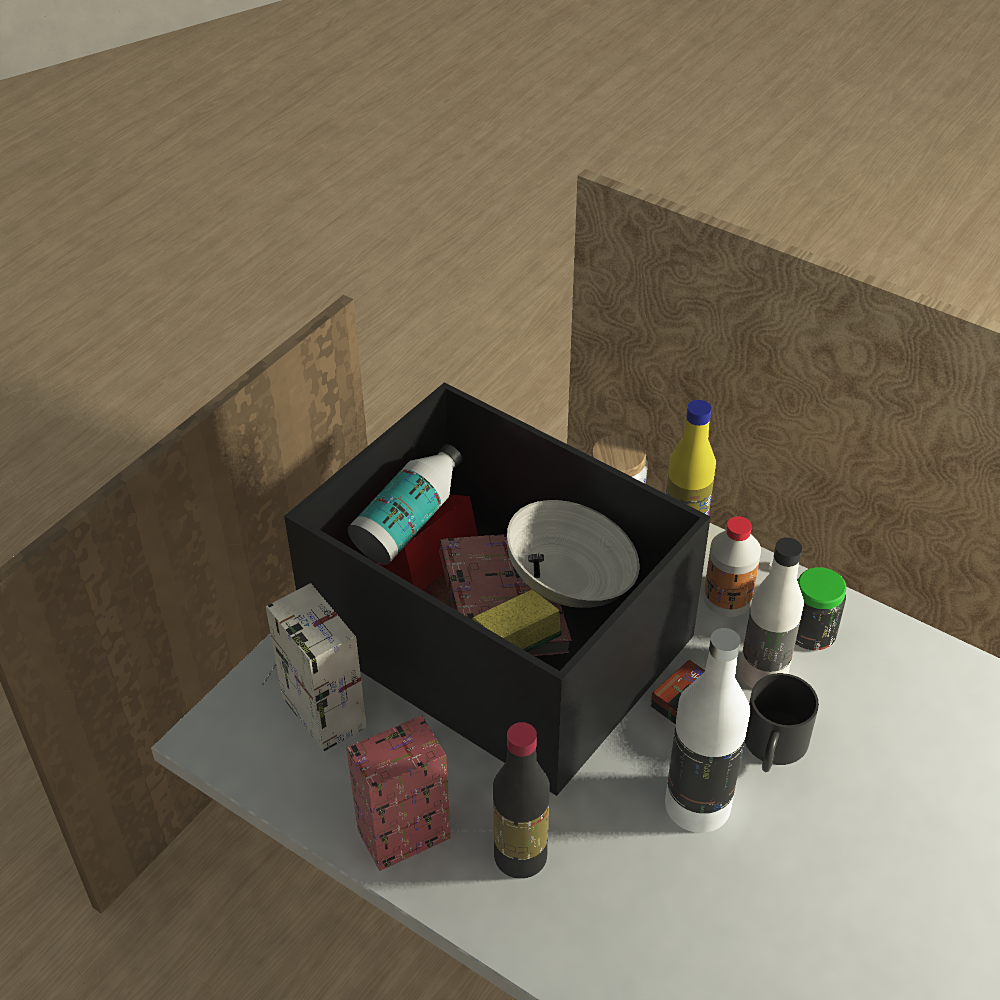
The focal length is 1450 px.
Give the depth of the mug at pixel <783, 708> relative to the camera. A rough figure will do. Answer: 6 feet
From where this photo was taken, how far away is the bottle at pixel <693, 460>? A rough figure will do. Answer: 6 feet
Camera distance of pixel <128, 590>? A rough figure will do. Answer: 7 feet
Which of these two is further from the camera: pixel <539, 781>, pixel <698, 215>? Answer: pixel <698, 215>
